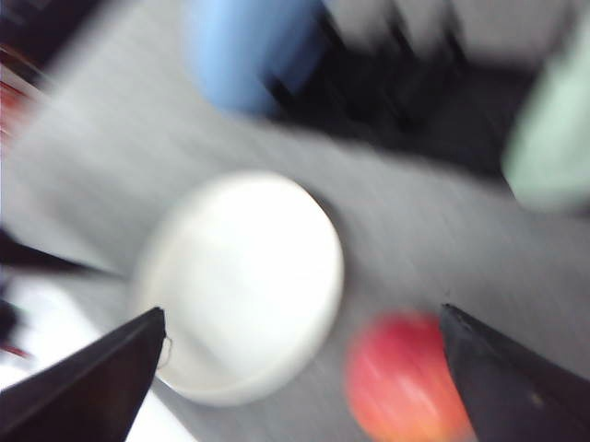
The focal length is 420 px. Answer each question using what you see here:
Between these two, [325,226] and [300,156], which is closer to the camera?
[325,226]

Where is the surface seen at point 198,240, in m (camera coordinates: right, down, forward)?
(-0.105, 0.021, 0.421)

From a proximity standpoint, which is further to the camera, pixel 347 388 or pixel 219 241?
pixel 219 241

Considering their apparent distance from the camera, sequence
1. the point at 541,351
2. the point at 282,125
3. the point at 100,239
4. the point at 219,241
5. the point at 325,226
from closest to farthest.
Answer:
the point at 541,351
the point at 325,226
the point at 219,241
the point at 282,125
the point at 100,239

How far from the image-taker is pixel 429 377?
0.759ft

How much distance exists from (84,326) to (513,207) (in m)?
0.424

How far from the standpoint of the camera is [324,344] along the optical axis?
1.066ft

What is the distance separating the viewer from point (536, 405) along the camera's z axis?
8.1 cm

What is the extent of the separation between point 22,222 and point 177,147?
25.6cm

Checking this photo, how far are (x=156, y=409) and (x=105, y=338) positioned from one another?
1.010ft

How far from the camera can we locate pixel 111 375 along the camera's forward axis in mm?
92

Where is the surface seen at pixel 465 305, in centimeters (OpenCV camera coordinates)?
(11.4, 6.0, 29.5)

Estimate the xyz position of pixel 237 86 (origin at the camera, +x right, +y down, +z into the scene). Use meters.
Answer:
(-0.060, -0.123, 0.384)

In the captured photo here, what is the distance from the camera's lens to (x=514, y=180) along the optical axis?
0.861ft

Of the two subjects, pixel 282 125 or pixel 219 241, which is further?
pixel 282 125

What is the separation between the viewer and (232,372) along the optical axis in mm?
337

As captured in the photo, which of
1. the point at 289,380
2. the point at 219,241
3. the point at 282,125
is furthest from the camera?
the point at 282,125

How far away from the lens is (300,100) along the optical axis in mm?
436

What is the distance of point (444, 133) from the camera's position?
35.1 cm

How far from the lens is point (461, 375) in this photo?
0.361ft

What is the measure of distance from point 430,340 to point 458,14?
32.6 cm

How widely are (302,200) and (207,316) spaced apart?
5.31 inches

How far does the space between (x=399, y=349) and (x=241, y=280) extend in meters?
0.175
